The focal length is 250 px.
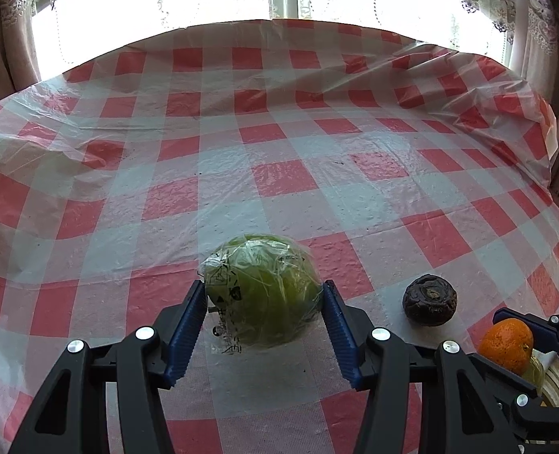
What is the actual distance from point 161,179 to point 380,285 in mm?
239

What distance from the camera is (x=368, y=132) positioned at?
324 mm

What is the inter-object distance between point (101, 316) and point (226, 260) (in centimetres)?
12.2

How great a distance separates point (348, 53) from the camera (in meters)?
0.42

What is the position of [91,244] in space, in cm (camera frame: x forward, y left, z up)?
(18.4, 17.7, -1.7)

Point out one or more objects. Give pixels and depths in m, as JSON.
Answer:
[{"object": "red-and-white checked tablecloth", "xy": [223, 151], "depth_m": 0.286}]

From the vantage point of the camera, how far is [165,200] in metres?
0.22

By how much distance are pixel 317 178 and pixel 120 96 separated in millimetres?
365

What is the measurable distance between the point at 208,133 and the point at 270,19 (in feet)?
0.98

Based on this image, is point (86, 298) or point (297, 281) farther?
point (86, 298)

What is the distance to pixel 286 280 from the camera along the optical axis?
10.0 cm

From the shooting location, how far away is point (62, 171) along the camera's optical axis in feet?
0.70

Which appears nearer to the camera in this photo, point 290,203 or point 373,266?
point 373,266

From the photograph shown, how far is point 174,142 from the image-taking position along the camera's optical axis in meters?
0.31

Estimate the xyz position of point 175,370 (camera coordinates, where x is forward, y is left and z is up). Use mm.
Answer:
(66, 33, -47)

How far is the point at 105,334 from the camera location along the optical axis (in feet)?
0.42

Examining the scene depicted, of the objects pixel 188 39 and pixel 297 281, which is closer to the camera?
pixel 297 281

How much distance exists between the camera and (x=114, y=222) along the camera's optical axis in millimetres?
204
